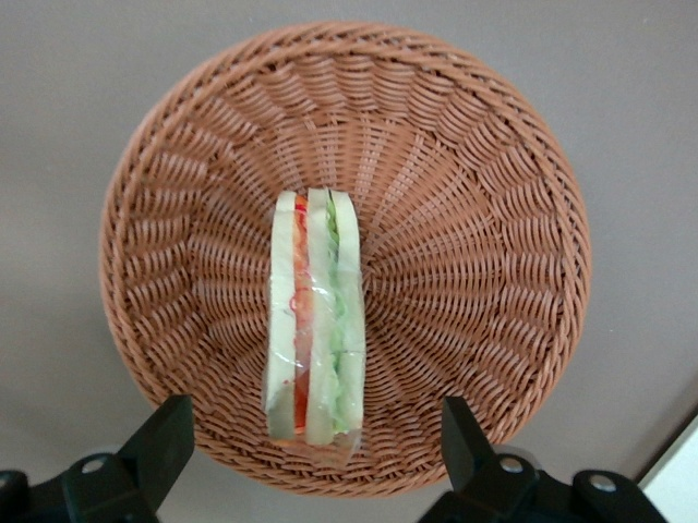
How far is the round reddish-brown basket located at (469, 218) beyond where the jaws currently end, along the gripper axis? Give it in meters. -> 0.129 meters
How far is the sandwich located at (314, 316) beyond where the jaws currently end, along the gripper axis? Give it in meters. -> 0.053 meters
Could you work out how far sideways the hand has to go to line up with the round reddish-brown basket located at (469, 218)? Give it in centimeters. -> right: 9.1 centimeters
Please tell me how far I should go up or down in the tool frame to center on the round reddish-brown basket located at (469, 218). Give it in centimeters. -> up: 6.4 centimeters
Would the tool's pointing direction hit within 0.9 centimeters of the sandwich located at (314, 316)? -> no
